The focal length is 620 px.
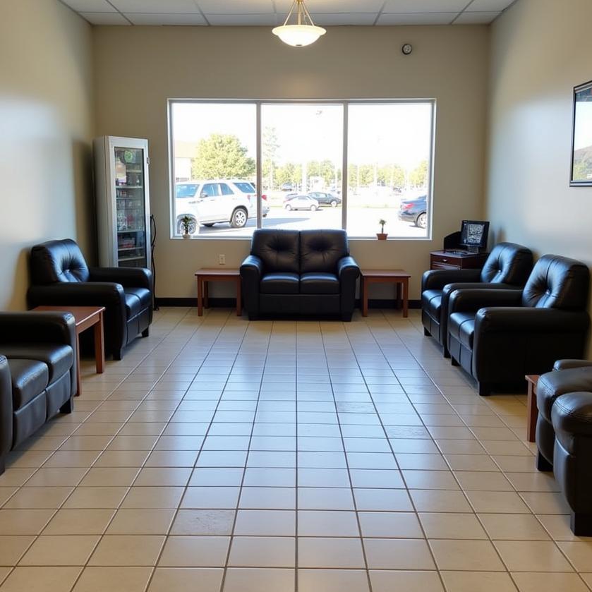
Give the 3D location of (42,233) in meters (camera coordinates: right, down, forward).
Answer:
(-2.20, -0.55, 5.33)

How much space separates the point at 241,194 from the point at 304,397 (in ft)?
12.1

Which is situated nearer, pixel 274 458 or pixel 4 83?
pixel 274 458

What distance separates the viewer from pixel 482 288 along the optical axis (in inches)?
201

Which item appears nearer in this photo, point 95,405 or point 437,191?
point 95,405

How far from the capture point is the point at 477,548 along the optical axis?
2352mm

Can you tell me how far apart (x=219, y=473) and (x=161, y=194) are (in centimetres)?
468

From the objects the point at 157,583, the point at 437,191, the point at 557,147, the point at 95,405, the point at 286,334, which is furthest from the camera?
the point at 437,191

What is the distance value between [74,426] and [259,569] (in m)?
1.80

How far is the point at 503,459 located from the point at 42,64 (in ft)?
15.9

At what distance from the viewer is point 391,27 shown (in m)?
6.64

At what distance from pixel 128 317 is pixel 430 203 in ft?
12.3

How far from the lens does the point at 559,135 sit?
474 cm

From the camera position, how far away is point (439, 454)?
10.6 ft

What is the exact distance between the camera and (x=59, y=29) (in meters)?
5.73

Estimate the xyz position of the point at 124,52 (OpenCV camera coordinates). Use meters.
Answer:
(-1.88, -2.67, 6.69)

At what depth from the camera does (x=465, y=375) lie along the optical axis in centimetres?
467

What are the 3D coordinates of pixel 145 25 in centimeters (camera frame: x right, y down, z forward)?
(-163, -293, 659)

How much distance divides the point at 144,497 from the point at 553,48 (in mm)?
4462

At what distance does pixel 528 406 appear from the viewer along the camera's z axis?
3.46m

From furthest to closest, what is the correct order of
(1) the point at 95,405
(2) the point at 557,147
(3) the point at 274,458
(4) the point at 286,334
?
1. (4) the point at 286,334
2. (2) the point at 557,147
3. (1) the point at 95,405
4. (3) the point at 274,458

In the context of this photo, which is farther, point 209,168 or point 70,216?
point 209,168

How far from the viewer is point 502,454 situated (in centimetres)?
323
